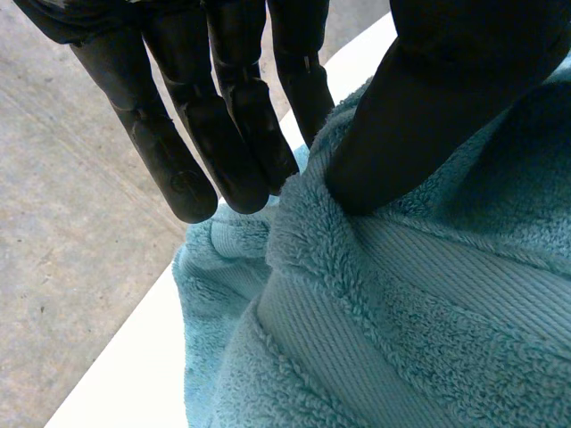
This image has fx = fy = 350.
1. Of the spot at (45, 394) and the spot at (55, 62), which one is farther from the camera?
the spot at (55, 62)
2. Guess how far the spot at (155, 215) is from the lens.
58.6 cm
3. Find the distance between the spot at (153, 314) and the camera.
45.2 cm
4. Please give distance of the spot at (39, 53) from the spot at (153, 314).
42.7 cm
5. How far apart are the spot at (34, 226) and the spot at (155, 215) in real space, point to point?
16.8 cm
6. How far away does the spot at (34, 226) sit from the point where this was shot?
48.2 cm
